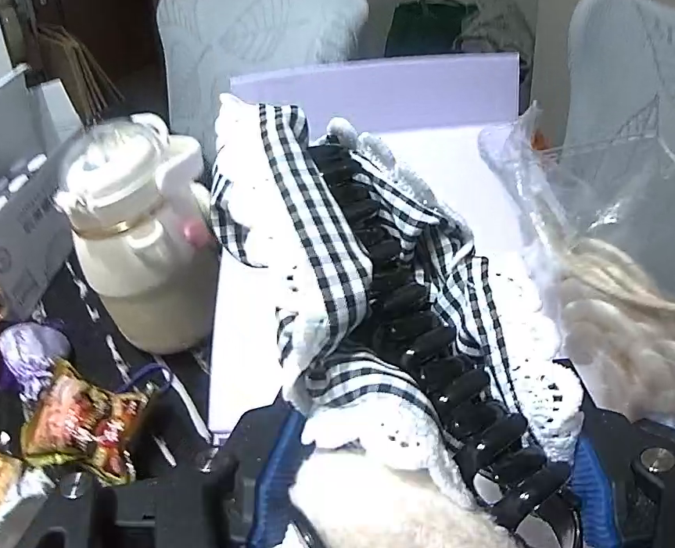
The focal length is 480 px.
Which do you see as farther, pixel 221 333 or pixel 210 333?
pixel 210 333

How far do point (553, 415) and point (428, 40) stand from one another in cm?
190.1

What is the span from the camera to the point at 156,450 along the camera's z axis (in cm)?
29.9

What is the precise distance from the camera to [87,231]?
0.275 metres

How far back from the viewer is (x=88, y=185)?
0.261 meters

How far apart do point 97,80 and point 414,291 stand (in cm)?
96.3

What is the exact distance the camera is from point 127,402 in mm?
296

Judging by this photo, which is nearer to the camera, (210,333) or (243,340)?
(243,340)

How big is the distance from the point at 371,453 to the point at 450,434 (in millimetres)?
18

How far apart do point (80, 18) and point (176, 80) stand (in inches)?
124.18

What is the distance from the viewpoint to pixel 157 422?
0.315 m

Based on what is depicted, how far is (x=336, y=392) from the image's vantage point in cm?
8.6

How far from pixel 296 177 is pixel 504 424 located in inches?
2.58

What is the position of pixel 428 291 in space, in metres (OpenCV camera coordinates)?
(0.019, 0.004, 0.099)

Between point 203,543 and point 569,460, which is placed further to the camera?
point 569,460

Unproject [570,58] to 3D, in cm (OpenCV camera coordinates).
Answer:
(21.1, -20.2, 37.5)

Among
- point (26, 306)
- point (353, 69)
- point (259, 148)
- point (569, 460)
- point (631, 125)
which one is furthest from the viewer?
point (26, 306)

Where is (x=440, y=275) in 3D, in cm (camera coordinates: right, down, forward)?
(2.2, 0.0, 10.3)

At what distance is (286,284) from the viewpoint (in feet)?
0.289

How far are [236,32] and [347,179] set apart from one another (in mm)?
517

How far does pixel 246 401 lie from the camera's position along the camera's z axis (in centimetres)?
24.5

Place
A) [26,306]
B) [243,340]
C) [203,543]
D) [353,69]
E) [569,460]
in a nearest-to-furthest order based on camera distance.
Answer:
[203,543], [569,460], [243,340], [353,69], [26,306]

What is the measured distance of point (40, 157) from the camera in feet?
1.428
